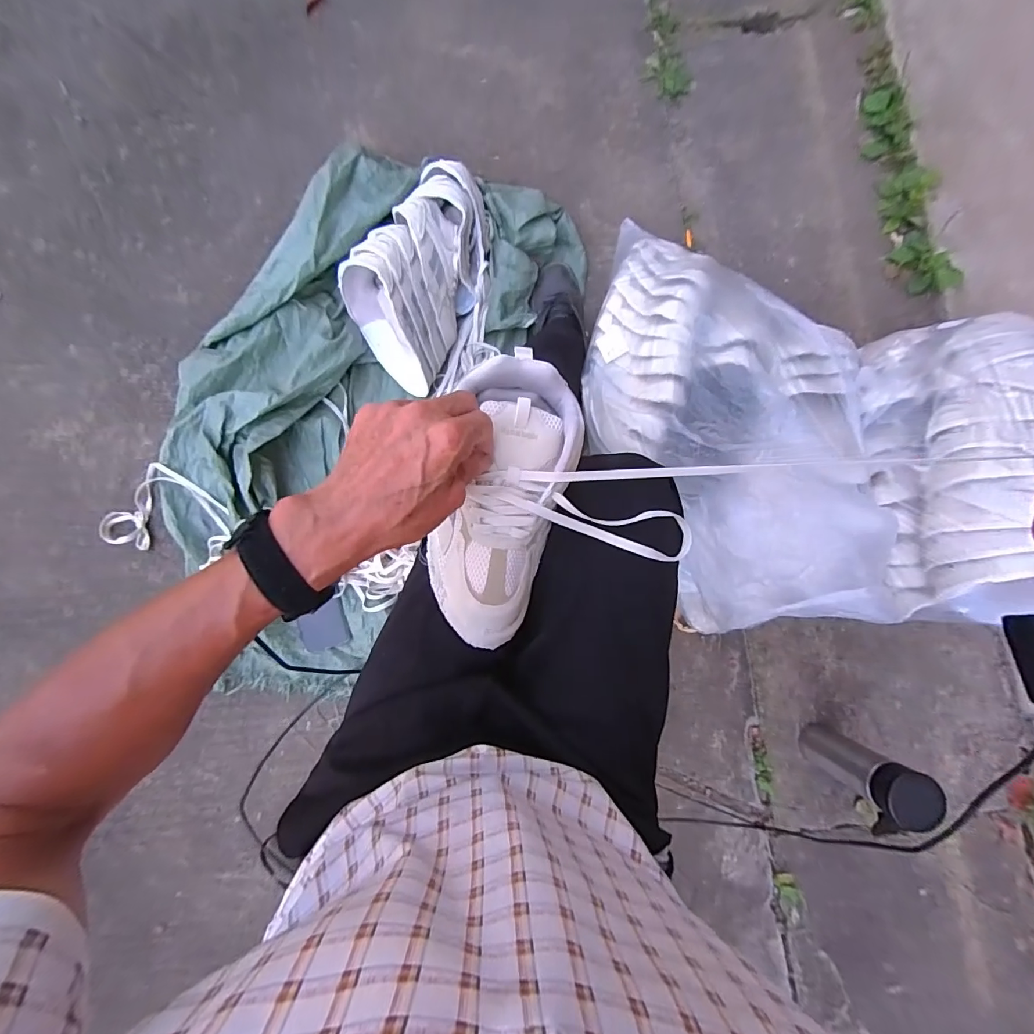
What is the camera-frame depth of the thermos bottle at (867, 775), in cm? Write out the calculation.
Opposite edges: (798, 740), (946, 813)
True span parallel to the image plane ≈ 25.9 cm
Span in pixels = √((946 − 798)² + (813 − 740)²) = 165 px
Focal length ≈ 450 px
Distance from the camera = focal length × true span ÷ span in pixels = 450 × 25.9 ÷ 165 = 70.6 cm
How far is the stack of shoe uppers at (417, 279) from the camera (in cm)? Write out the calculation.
Opposite edges: (427, 162), (442, 394)
True span parallel to the image plane ≈ 40.0 cm
Span in pixels = √((442 − 427)² + (394 − 162)²) = 232 px
Distance from the camera = focal length × true span ÷ span in pixels = 450 × 40.0 ÷ 232 = 77.6 cm
